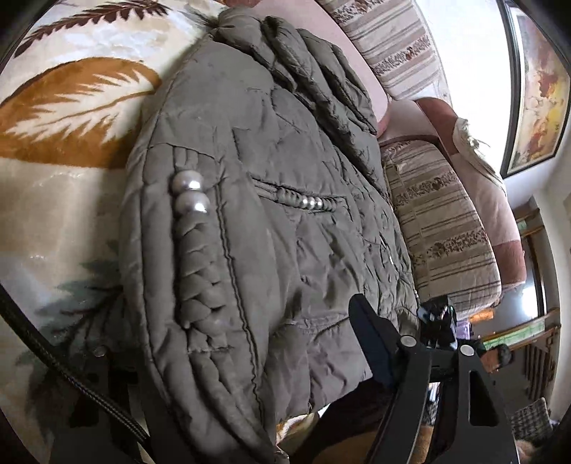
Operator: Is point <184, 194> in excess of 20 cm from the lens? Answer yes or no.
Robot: No.
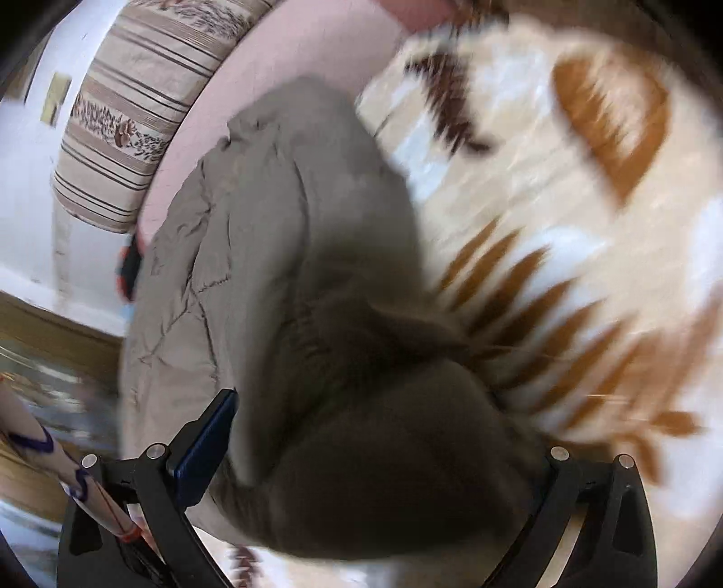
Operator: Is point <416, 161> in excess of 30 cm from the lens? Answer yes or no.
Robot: No.
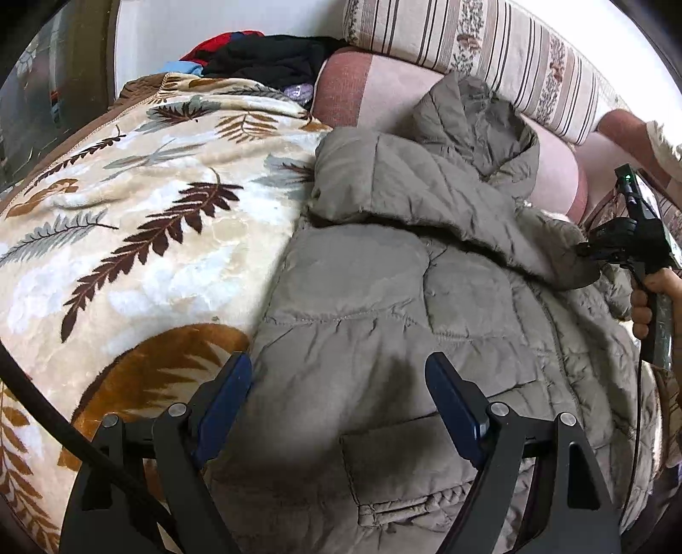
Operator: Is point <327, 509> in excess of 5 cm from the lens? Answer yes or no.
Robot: Yes.
